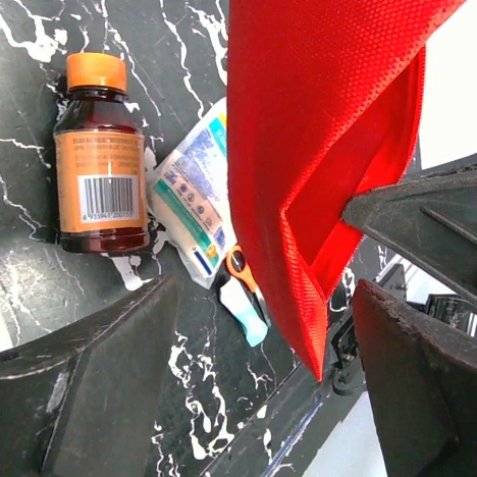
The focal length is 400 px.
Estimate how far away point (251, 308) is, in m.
0.332
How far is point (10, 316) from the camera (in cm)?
20.1
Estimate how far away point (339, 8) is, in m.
0.088
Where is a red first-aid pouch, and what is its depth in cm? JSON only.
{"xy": [326, 61], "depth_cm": 9.3}
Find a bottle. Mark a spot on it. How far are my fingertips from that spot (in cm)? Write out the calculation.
Where the fingertips would meet: pixel (262, 286), depth ≈ 14.9 cm
Bottle: pixel (99, 141), depth ≈ 19.0 cm
Ahead = object depth - fingertip depth = 19.0 - 14.9 = 4.1 cm
Right of the fingertips ≈ -7.9 cm
Down from the fingertips ≈ -6.4 cm
Straight-line distance = √(ahead² + right² + down²) = √(4.1² + (-7.9)² + (-6.4)²) = 11.0 cm
